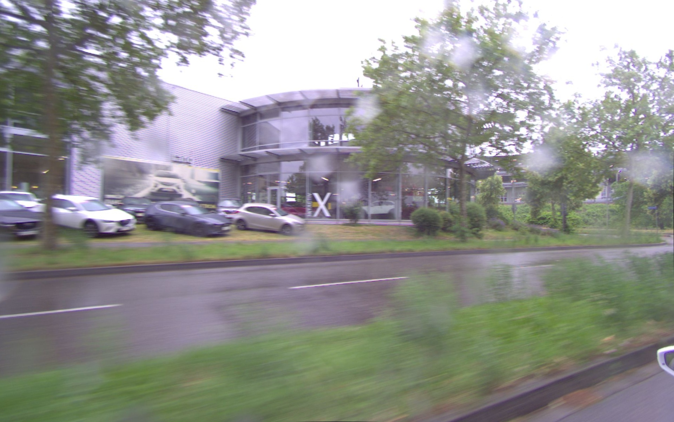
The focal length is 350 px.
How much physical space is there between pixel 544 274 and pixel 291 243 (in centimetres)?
806

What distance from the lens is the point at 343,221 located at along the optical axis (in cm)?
2314

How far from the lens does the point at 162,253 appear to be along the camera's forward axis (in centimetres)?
949

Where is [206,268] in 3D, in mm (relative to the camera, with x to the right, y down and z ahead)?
(-3425, 1346, 8880)

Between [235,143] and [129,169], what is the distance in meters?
8.46

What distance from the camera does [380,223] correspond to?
76.3ft

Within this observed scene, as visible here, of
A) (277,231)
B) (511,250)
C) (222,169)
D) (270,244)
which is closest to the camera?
(270,244)

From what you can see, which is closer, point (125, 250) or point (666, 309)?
point (666, 309)

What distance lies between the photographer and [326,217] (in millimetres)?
25600

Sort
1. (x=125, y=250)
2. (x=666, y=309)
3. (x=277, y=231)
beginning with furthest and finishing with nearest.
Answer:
(x=277, y=231) → (x=125, y=250) → (x=666, y=309)

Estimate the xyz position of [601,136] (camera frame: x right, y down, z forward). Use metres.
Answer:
(16.24, -4.58, 21.42)

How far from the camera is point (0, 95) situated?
10515 millimetres

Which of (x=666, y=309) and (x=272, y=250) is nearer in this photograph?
(x=666, y=309)

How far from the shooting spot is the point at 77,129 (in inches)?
474

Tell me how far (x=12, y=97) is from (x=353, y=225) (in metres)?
16.1

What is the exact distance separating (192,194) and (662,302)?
26.9m

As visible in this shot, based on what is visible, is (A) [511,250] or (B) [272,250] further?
(A) [511,250]

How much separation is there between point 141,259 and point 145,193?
58.4ft

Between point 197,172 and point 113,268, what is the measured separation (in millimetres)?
19948

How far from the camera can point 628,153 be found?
2256 cm

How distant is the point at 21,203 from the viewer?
14.2 m

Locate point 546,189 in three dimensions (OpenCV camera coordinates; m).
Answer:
(19.10, -2.12, 31.87)

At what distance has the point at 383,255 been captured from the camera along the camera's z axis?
1181cm
